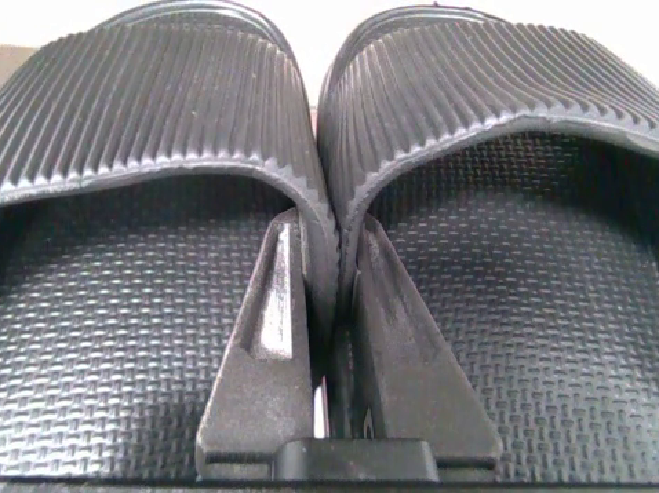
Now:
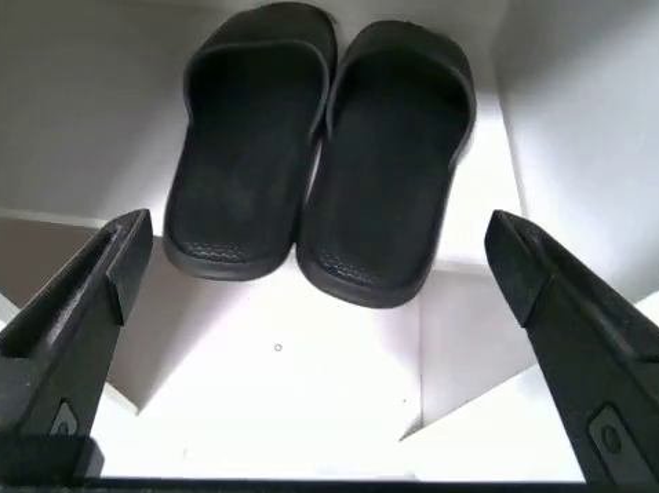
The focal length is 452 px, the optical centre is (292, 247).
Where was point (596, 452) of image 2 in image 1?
on the gripper
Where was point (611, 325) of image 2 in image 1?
on the gripper
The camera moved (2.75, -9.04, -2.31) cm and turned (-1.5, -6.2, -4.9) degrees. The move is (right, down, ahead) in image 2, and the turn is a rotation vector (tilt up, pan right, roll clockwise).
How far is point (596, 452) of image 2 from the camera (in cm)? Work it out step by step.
Same point in image 1: it moves with the camera, so can't triangulate
Depth by eye ≈ 8.3 cm
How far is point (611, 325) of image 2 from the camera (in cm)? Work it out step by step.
Same point in image 1: it moves with the camera, so can't triangulate
Depth by eye ≈ 8.3 cm
